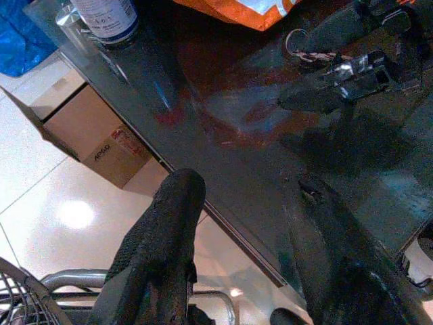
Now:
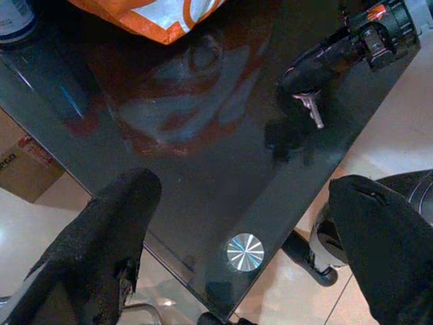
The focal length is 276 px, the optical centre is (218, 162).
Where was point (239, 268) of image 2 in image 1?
hidden
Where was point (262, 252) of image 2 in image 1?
hidden
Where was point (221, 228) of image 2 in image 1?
hidden
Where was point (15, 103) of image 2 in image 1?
[120, 97]
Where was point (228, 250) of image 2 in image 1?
hidden
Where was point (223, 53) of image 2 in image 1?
hidden
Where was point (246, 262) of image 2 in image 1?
hidden
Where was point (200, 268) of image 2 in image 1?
hidden
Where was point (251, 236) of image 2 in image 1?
hidden
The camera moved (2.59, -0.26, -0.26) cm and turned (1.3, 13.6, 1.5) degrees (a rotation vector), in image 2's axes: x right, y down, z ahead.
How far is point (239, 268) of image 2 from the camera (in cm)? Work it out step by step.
Match in image 1: hidden, so can't triangulate
Depth ≈ 20.9 cm
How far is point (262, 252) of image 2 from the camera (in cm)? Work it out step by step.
Match in image 1: hidden, so can't triangulate
Depth ≈ 21.4 cm
